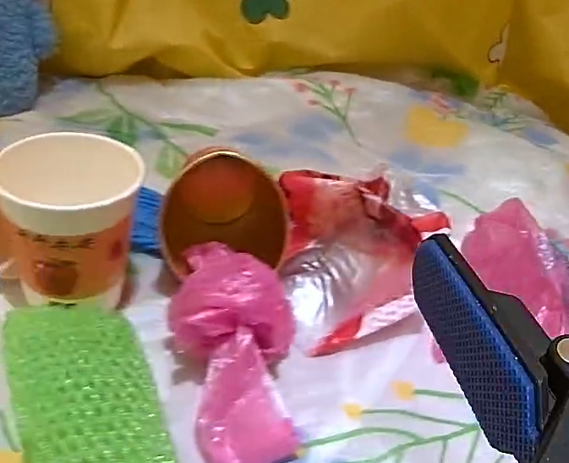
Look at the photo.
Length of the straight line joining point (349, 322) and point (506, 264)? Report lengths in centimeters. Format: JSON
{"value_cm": 8.5}
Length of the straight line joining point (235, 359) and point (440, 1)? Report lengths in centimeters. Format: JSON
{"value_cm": 42.2}
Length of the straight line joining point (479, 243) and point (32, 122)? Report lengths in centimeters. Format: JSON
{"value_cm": 34.7}
